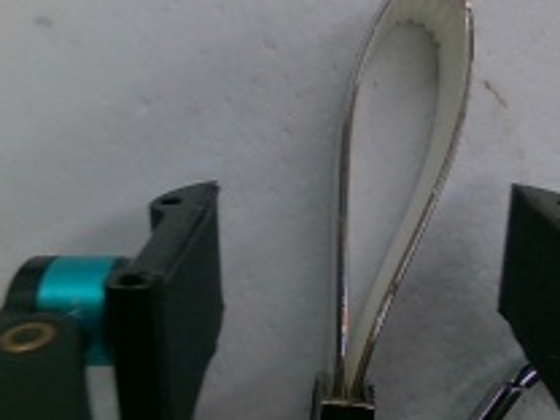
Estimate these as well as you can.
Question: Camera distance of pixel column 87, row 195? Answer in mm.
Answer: about 113 millimeters

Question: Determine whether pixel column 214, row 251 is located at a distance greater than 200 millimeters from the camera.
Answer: no

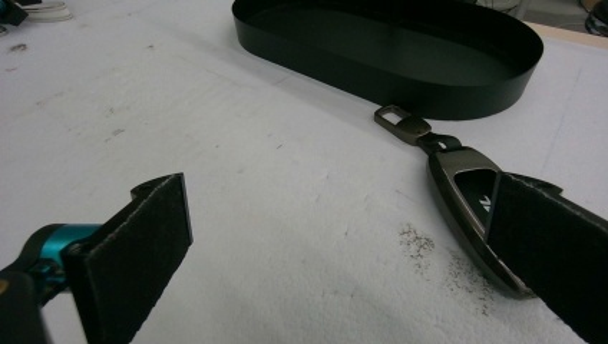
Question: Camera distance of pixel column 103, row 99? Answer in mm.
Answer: about 266 millimeters

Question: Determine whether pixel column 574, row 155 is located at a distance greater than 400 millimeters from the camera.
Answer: no

